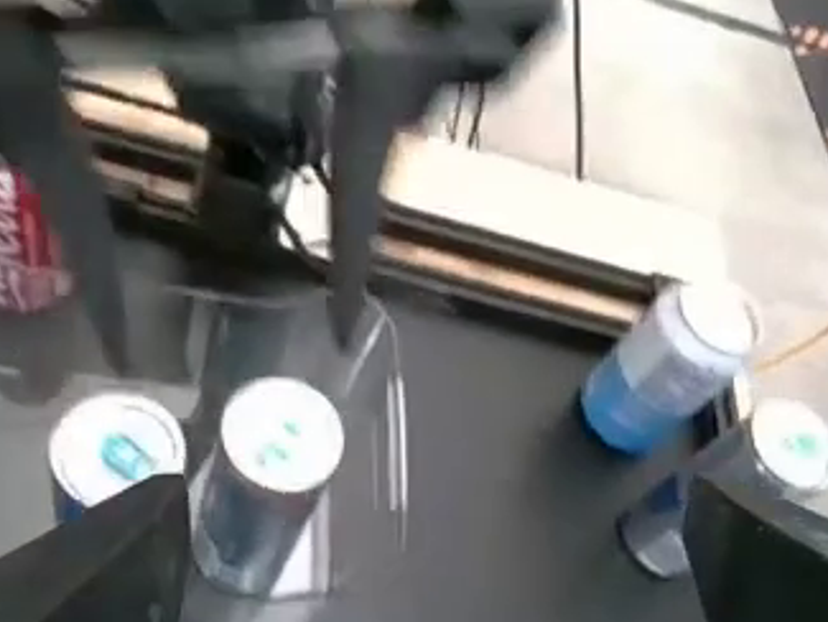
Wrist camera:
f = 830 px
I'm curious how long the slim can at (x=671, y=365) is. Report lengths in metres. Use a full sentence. Tip to tip, the slim can at (x=671, y=365) measures about 0.129 metres.
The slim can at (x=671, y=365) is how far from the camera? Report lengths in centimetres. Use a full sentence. Along the camera's viewing axis, the slim can at (x=671, y=365) is 49.2 centimetres out.
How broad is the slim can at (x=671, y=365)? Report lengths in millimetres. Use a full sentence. The slim can at (x=671, y=365) measures 61 millimetres across.
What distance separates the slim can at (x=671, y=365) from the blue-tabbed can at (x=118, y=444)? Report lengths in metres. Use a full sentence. Going straight from the slim can at (x=671, y=365) to the blue-tabbed can at (x=118, y=444) covers 0.327 metres.
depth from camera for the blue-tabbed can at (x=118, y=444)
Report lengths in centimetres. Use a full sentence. Along the camera's viewing axis, the blue-tabbed can at (x=118, y=444) is 32.7 centimetres out.
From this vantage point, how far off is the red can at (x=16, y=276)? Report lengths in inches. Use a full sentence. The camera sees the red can at (x=16, y=276) at a depth of 17.5 inches.
